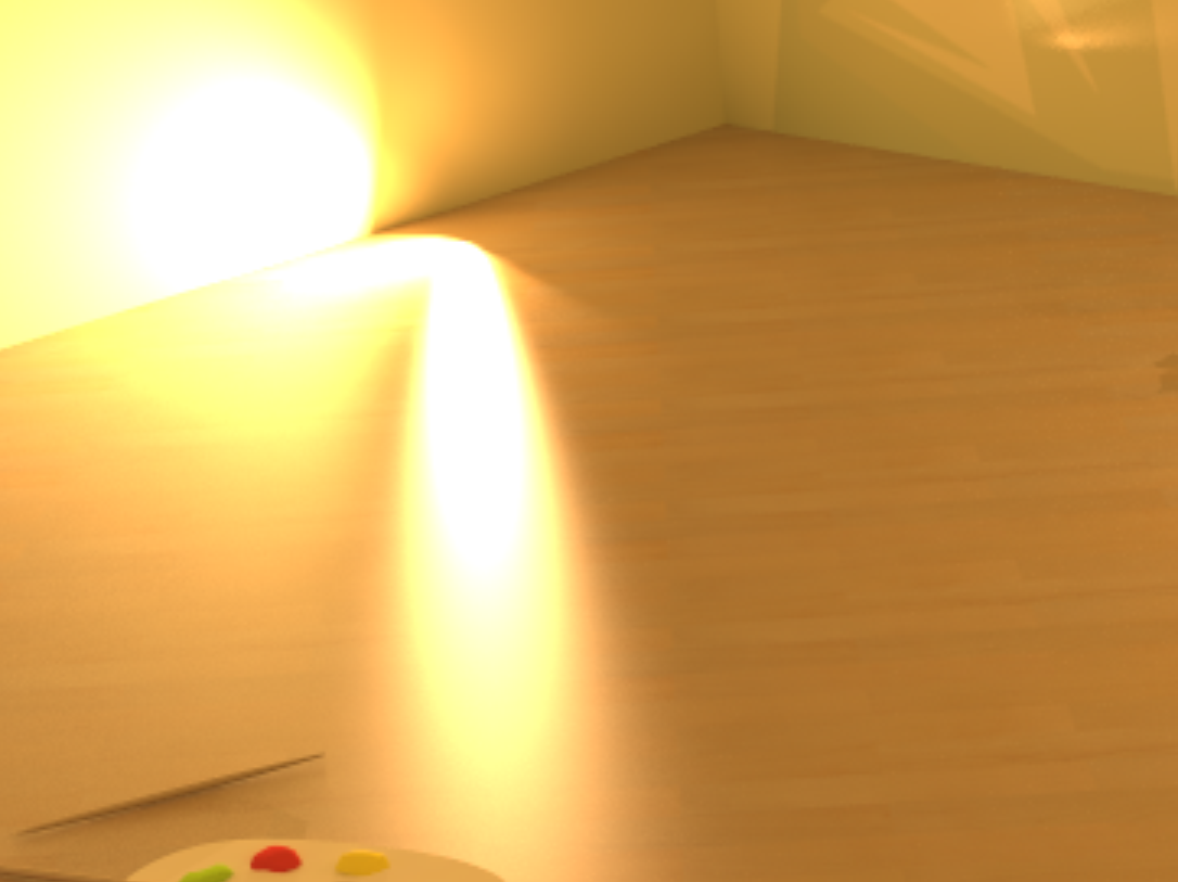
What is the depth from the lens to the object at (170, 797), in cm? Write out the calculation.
Edge pixels: (17, 833), (321, 756)
True span parallel to the image plane ≈ 31.3 cm
Span in the image = sqrt((321 - 17)^2 + (833 - 756)^2) = 314 px
Focal length ≈ 2890 px
Depth = focal length * true span / span in the image = 2890 * 31.3 / 314 = 288.1 cm
